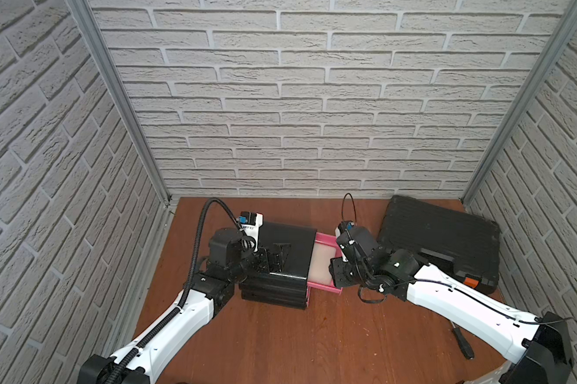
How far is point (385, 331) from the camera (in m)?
0.904
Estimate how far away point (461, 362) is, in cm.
84.9
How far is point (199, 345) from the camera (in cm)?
87.6
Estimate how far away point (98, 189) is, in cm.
85.5
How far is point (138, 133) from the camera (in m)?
1.024
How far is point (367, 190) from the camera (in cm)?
124.6
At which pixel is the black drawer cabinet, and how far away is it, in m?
(285, 284), 0.812 m
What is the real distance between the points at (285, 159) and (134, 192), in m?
0.526
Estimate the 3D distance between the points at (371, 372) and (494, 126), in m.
0.872
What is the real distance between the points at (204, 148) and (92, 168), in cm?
37.1
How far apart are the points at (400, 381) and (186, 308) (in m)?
0.595
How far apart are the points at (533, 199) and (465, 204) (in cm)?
35.6
